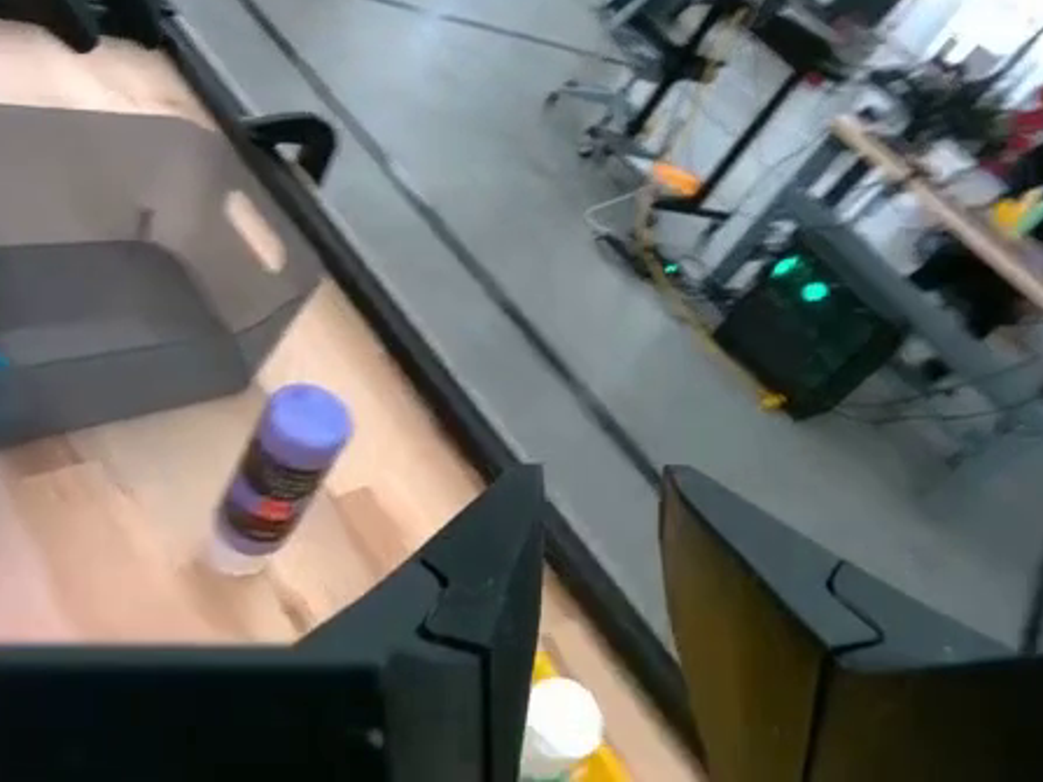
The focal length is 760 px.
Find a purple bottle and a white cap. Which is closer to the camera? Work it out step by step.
Purple bottle: pixel (302, 435), depth ≈ 28.2 cm
White cap: pixel (561, 738), depth ≈ 24.8 cm
Compare the depths: 24.8 < 28.2
Closer to the camera: white cap
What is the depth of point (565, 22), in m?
5.008
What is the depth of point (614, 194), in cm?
350.9
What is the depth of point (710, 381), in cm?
269.8
